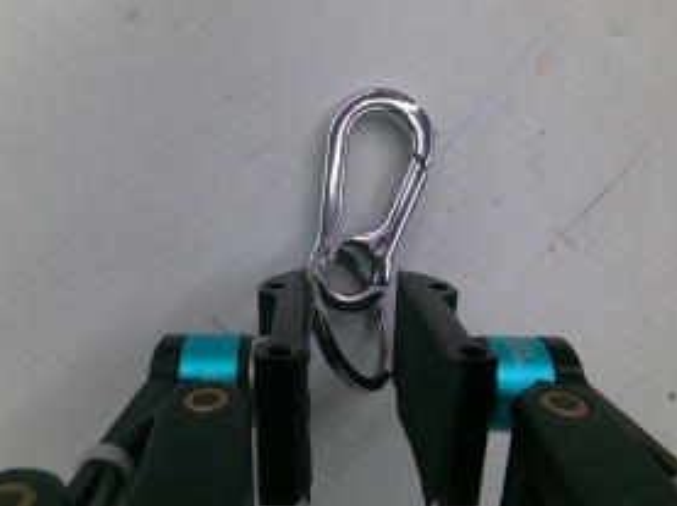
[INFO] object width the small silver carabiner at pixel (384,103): 2 cm
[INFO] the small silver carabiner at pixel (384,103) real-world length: 5 cm
